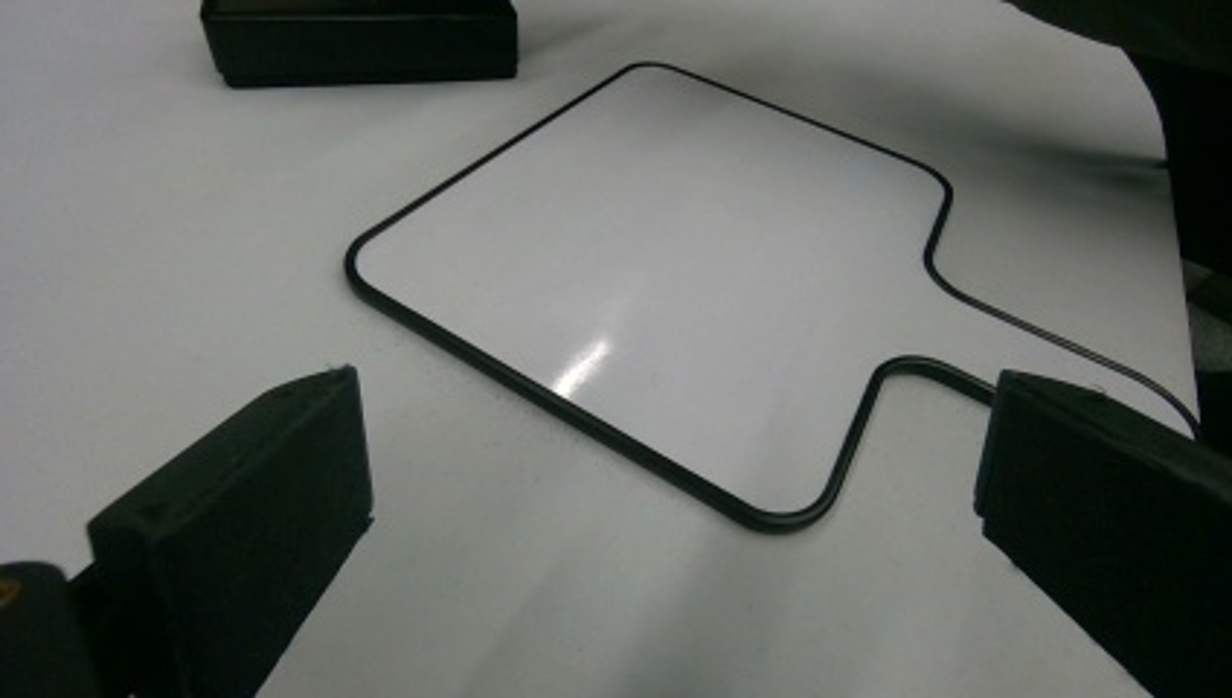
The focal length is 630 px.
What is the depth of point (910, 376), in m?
0.198
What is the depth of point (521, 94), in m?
0.287
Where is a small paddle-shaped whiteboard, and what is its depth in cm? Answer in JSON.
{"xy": [661, 263], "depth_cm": 21.6}
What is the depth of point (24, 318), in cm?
17.5
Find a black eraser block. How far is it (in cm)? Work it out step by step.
Pixel: (283, 42)
Edge pixels: (210, 43), (515, 43)
Size in pixels = 515 − 210 = 305 px
Actual size ≈ 12.3 cm
Distance = focal length × actual size ÷ size in pixels = 630 × 12.3 ÷ 305 = 25.4 cm
